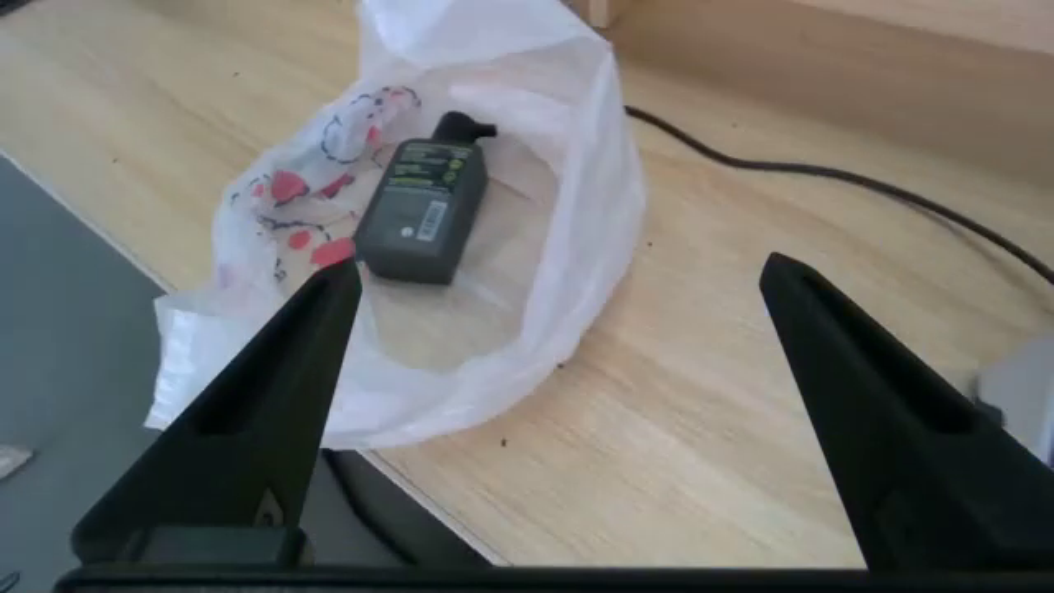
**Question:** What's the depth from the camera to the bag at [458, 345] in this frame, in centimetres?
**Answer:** 32.5 centimetres.

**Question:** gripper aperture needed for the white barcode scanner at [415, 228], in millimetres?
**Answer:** 69 millimetres.

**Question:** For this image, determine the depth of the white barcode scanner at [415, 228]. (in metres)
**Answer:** 0.338 metres.

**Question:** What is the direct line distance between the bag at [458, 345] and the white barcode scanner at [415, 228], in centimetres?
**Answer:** 7.9 centimetres.

